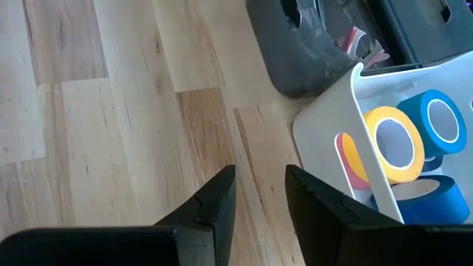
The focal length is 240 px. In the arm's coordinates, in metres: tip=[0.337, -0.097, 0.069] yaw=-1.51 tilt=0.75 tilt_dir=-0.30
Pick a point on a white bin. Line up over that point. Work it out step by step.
White bin: at (325, 133)
Where the gripper would land: (221, 190)
Error right in the image ~ 0.066 m
Error up in the image ~ 0.039 m
Image right, in the arm's axes = (cos(yaw), sin(yaw)) = (cos(-1.51), sin(-1.51)) = (0.061, -0.998)
Image up, in the arm's axes = (-sin(yaw), cos(yaw)) = (0.998, 0.061)
Move = error right * image right + error up * image up = 0.066 * (0.061, -0.998) + 0.039 * (0.998, 0.061) = (0.043, -0.063) m
Goal = tip + move = (0.337, -0.097) + (0.043, -0.063) = (0.380, -0.160) m
Distance to move = sqrt(0.043**2 + (-0.063)**2) = 0.076 m
Lined up before the move (within 0.02 m)? 0.076 >= 0.02, so no
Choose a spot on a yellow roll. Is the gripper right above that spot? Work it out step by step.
Yellow roll: at (395, 144)
Where the gripper would land: (221, 190)
Error right in the image ~ 0.130 m
Error up in the image ~ 0.035 m
Image right, in the arm's axes = (cos(yaw), sin(yaw)) = (cos(-1.51), sin(-1.51)) = (0.061, -0.998)
Image up, in the arm's axes = (-sin(yaw), cos(yaw)) = (0.998, 0.061)
Move = error right * image right + error up * image up = 0.130 * (0.061, -0.998) + 0.035 * (0.998, 0.061) = (0.043, -0.128) m
Goal = tip + move = (0.337, -0.097) + (0.043, -0.128) = (0.380, -0.225) m
Distance to move = sqrt(0.043**2 + (-0.128)**2) = 0.135 m
Lined up (within 0.02 m)? 0.135 >= 0.02, so no
